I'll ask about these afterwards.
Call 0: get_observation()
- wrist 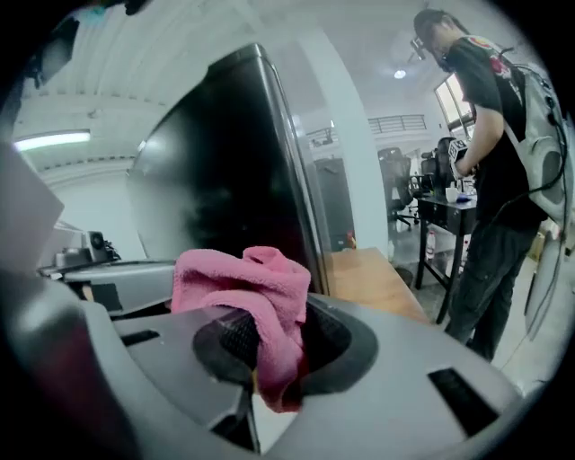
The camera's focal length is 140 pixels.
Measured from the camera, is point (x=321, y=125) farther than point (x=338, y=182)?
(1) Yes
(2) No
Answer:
1
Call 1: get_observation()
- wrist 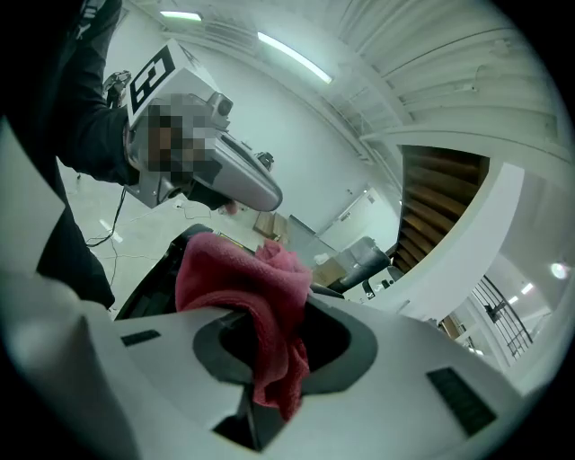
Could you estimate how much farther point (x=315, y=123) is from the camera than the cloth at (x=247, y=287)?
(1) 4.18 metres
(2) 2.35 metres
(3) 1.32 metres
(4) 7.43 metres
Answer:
2
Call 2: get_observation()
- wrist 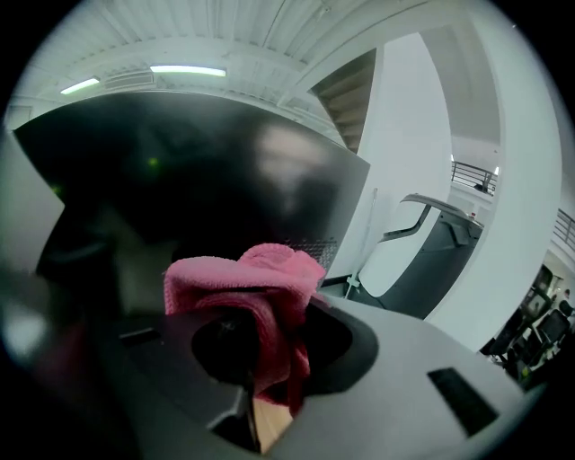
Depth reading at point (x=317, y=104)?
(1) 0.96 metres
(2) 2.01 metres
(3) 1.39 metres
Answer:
2
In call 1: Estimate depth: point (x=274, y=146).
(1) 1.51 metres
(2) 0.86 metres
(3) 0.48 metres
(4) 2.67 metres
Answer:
4
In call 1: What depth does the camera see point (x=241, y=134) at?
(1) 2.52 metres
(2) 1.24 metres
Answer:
1
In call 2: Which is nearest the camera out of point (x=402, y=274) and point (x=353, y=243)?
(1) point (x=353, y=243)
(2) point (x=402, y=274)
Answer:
2
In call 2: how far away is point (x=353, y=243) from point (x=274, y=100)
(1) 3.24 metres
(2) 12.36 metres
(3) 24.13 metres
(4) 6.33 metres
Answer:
1
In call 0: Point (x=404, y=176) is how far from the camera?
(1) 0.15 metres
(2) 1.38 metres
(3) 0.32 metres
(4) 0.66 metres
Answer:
2
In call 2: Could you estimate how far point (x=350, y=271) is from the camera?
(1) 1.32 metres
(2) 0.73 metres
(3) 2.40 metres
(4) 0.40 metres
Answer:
1
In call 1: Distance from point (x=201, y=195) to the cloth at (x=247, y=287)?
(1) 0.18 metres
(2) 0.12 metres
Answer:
2
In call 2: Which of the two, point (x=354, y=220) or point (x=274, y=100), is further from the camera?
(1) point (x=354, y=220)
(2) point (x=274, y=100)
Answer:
2
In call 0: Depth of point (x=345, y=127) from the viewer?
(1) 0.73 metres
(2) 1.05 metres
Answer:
1
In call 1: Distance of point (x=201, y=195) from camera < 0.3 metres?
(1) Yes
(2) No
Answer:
1
